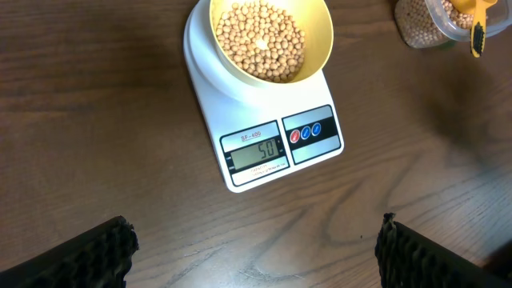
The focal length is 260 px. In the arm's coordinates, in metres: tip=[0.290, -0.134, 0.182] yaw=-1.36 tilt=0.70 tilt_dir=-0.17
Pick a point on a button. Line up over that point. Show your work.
Button: pixel (306, 133)
Where the gripper would land: (203, 207)
Error right in the image ≈ 0.109 m
Error up in the image ≈ 0.085 m
Image right, in the arm's axes = (cos(yaw), sin(yaw)) = (cos(-1.36), sin(-1.36)) = (0.209, -0.978)
Image up, in the arm's axes = (-sin(yaw), cos(yaw)) = (0.978, 0.209)
Move = error right · image right + error up · image up = 0.109 · (0.209, -0.978) + 0.085 · (0.978, 0.209) = (0.106, -0.089) m
New position = tip + move = (0.290, -0.134) + (0.106, -0.089) = (0.396, -0.223) m
Length of the move = √(0.106² + (-0.089)²) = 0.138 m
Lined up to begin with (within 0.02 m)? 0.138 ≥ 0.02, so no
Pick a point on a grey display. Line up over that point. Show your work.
Grey display: pixel (258, 152)
Where the gripper would land: (203, 207)
Error right in the image ≈ 0.053 m
Error up in the image ≈ 0.059 m
Image right, in the arm's axes = (cos(yaw), sin(yaw)) = (cos(-1.36), sin(-1.36)) = (0.209, -0.978)
Image up, in the arm's axes = (-sin(yaw), cos(yaw)) = (0.978, 0.209)
Move = error right · image right + error up · image up = 0.053 · (0.209, -0.978) + 0.059 · (0.978, 0.209) = (0.069, -0.040) m
New position = tip + move = (0.290, -0.134) + (0.069, -0.040) = (0.359, -0.174) m
Length of the move = √(0.069² + (-0.040)²) = 0.080 m
Lined up to begin with (within 0.02 m)? 0.080 ≥ 0.02, so no
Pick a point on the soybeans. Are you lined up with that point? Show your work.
Soybeans: pixel (260, 40)
Where the gripper would land: (203, 207)
Error right in the image ≈ 0.042 m
Error up in the image ≈ 0.167 m
Image right, in the arm's axes = (cos(yaw), sin(yaw)) = (cos(-1.36), sin(-1.36)) = (0.209, -0.978)
Image up, in the arm's axes = (-sin(yaw), cos(yaw)) = (0.978, 0.209)
Move = error right · image right + error up · image up = 0.042 · (0.209, -0.978) + 0.167 · (0.978, 0.209) = (0.172, -0.006) m
New position = tip + move = (0.290, -0.134) + (0.172, -0.006) = (0.462, -0.140) m
Length of the move = √(0.172² + (-0.006)²) = 0.172 m
Lined up (within 0.02 m)? 0.172 ≥ 0.02, so no
